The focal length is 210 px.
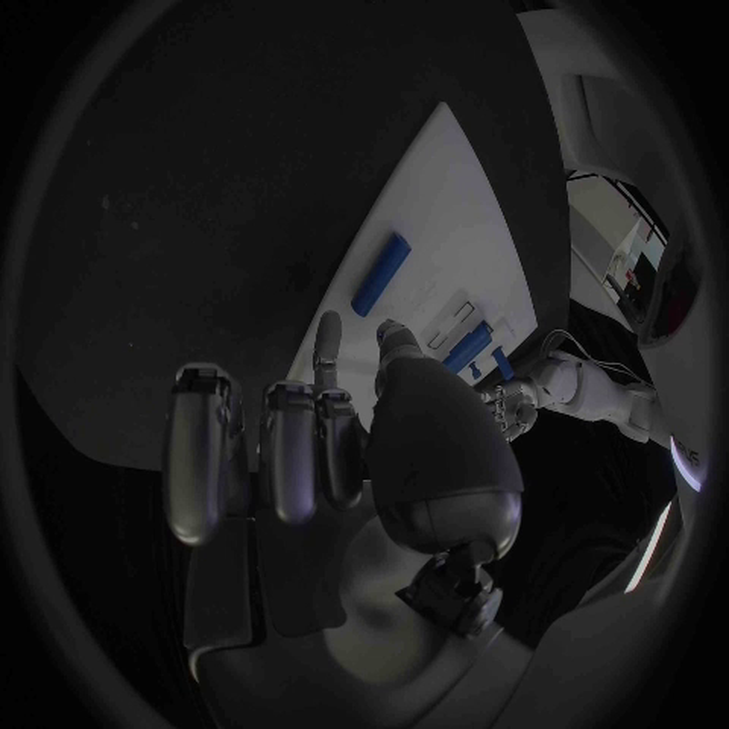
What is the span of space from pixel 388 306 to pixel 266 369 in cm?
11.3

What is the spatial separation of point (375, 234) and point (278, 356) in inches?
4.28

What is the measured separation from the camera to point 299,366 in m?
0.180

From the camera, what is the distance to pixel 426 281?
0.149m

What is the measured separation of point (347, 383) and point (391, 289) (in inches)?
4.02

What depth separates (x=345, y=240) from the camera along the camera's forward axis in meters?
0.114

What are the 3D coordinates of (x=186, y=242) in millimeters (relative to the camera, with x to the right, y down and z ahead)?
(-96, -54, 82)

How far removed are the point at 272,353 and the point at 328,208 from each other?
10.2 cm

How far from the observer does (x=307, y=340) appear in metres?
0.161

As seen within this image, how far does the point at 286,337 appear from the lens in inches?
6.05

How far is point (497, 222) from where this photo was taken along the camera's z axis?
0.124 metres

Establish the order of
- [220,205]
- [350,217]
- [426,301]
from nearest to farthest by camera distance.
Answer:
[220,205], [350,217], [426,301]

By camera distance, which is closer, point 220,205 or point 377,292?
point 220,205

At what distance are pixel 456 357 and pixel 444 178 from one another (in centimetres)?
14.7

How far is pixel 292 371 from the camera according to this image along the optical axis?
18.2 centimetres

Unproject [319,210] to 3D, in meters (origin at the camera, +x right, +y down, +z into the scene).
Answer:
(-0.021, -0.067, 0.098)

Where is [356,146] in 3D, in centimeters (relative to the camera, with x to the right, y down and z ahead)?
(-0.1, -8.5, 7.9)

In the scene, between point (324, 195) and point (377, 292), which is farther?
point (377, 292)

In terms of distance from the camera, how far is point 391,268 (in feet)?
0.391

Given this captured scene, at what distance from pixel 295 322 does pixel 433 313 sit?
0.119 metres

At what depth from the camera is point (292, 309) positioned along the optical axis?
13.8 centimetres

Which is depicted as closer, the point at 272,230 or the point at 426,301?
the point at 272,230

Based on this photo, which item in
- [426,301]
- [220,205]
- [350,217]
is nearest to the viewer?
[220,205]
